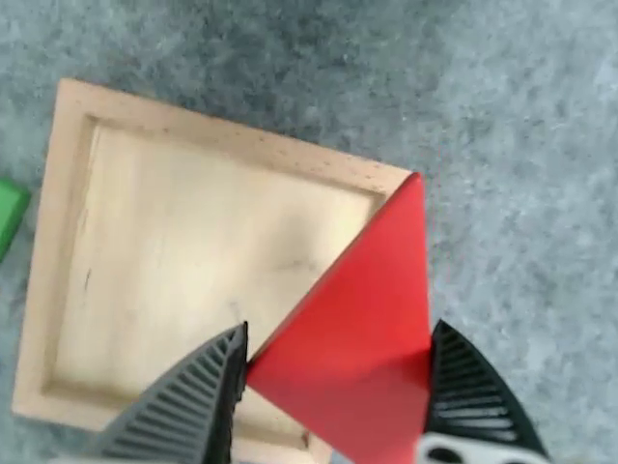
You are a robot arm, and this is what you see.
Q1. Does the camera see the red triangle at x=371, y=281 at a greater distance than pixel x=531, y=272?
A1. No

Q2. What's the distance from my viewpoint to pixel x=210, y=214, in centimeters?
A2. 16.1

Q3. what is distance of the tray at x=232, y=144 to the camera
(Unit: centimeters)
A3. 14.4

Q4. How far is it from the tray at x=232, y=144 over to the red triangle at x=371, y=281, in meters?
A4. 0.071

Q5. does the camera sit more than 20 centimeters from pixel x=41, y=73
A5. No

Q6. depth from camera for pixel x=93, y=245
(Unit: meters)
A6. 0.160

